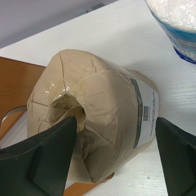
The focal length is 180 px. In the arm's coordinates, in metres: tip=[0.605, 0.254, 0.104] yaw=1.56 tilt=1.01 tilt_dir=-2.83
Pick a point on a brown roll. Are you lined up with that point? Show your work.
Brown roll: at (111, 102)
Spot straight below the gripper: (116, 119)
Offset right in the image ~ 0.009 m (measured parallel to the ground, though from here the point appears left of the landing spot)
Offset up in the image ~ 0.013 m
Image right, in the arm's axes = (cos(yaw), sin(yaw)) = (cos(1.56), sin(1.56)) = (0.011, 1.000)
Image up, in the arm's axes = (-sin(yaw), cos(yaw)) = (-1.000, 0.011)
Move = offset right * image right + offset up * image up = 0.009 * (0.011, 1.000) + 0.013 * (-1.000, 0.011) = (-0.013, 0.009) m
New position = tip + move = (0.605, 0.254) + (-0.013, 0.009) = (0.592, 0.263) m
Length of the move = sqrt((-0.013)**2 + 0.009**2) = 0.016 m
Lined up (within 0.02 m)? 0.016 < 0.02, so yes
